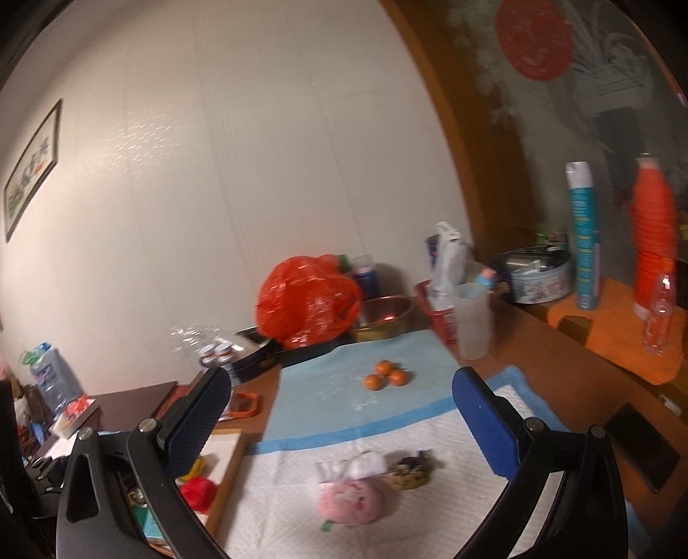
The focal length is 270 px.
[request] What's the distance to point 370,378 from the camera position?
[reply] Roughly 49.9 cm.
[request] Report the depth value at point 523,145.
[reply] I'd say 65.7 cm.
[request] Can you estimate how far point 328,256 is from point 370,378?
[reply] I'd say 39.6 cm.
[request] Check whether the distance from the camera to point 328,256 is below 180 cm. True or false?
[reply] True
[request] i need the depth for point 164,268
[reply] 84.0 cm from the camera.
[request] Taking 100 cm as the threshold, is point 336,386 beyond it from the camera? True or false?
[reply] False
